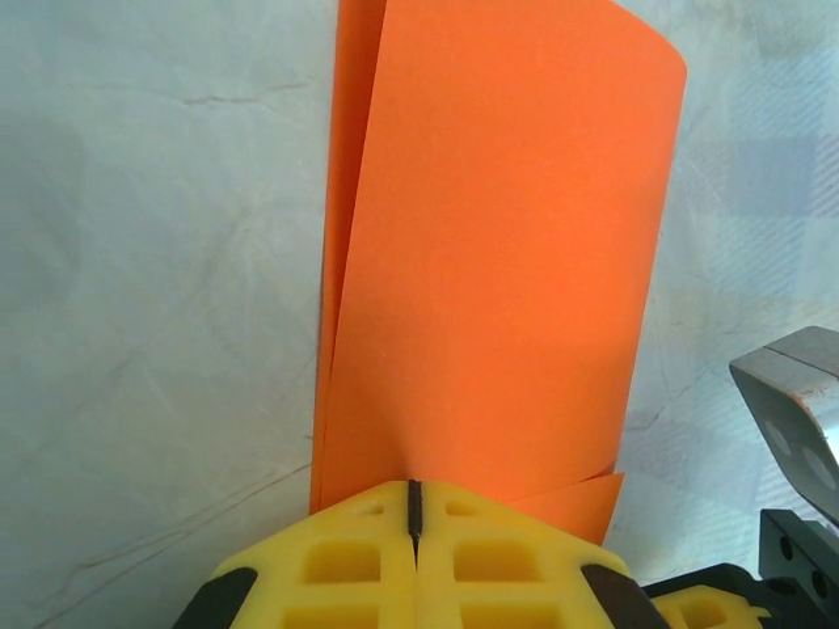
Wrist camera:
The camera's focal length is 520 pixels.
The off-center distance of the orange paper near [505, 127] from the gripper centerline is 1.7 centimeters to the right.
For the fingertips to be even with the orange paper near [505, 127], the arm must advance 3.3 centimeters.
